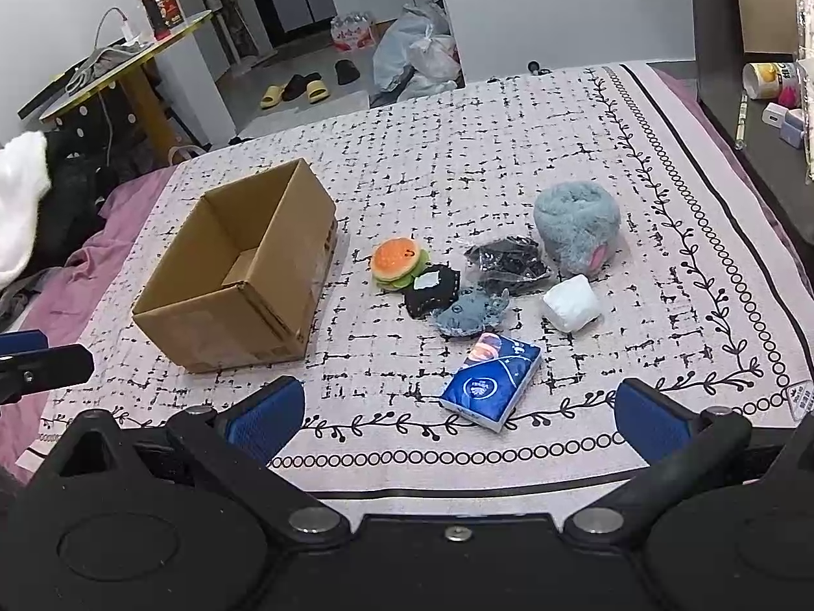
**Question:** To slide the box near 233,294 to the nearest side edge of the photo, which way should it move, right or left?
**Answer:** left

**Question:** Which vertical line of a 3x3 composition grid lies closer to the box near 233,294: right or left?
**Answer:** left

